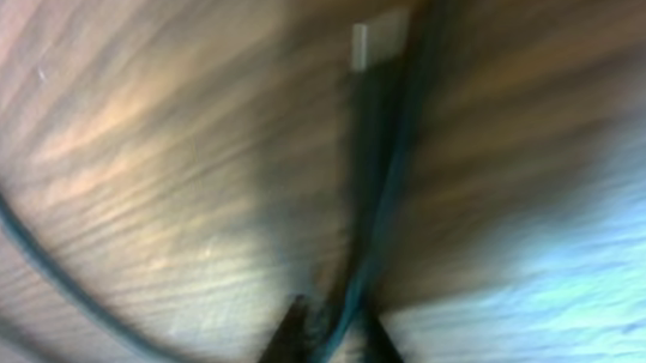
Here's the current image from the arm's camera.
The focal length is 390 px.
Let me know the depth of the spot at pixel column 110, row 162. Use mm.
About 98 millimeters from the camera.
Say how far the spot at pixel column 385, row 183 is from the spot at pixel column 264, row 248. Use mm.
Roughly 37 millimeters.
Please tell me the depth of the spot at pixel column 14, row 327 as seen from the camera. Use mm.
It's roughly 174 millimeters from the lens.
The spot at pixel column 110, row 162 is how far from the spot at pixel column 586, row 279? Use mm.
My estimate is 109 millimeters.
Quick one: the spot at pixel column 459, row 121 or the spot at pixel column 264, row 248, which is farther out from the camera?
The spot at pixel column 264, row 248 is the farther one.
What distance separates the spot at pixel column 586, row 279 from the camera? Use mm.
Maybe 72 millimeters.
